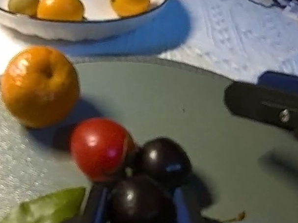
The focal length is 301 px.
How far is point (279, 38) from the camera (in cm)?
30.4
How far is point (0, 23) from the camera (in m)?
0.237
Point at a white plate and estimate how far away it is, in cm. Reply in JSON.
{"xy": [96, 27], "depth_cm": 20.8}
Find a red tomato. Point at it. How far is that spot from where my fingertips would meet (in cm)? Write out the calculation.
Where the fingertips would meet: pixel (138, 199), depth ≈ 13.1 cm
Red tomato: pixel (100, 149), depth ≈ 13.3 cm
Ahead = object depth - fingertip depth = 13.3 - 13.1 = 0.2 cm
Right of the fingertips ≈ -1.7 cm
Down from the fingertips ≈ -2.2 cm
Distance = √(ahead² + right² + down²) = √(0.2² + (-1.7)² + (-2.2)²) = 2.8 cm
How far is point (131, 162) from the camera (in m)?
0.141
